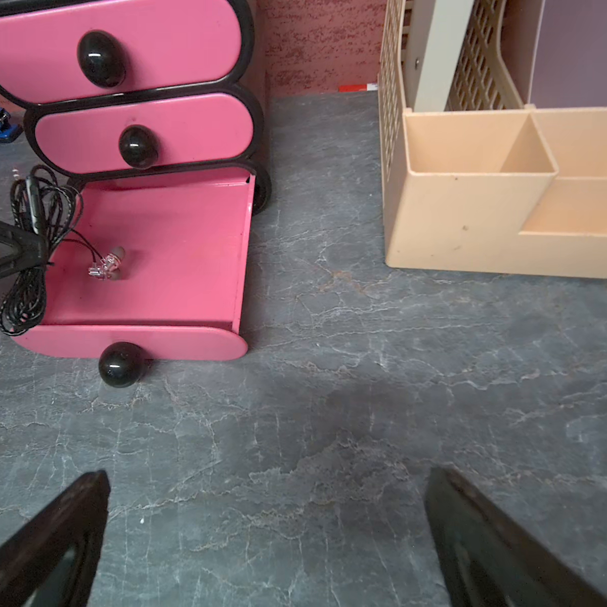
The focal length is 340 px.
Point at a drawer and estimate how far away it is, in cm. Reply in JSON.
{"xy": [182, 41], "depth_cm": 22.5}
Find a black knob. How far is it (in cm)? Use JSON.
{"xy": [101, 57], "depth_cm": 21.4}
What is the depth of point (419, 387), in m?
0.235
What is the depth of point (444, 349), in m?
0.247
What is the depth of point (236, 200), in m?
0.341
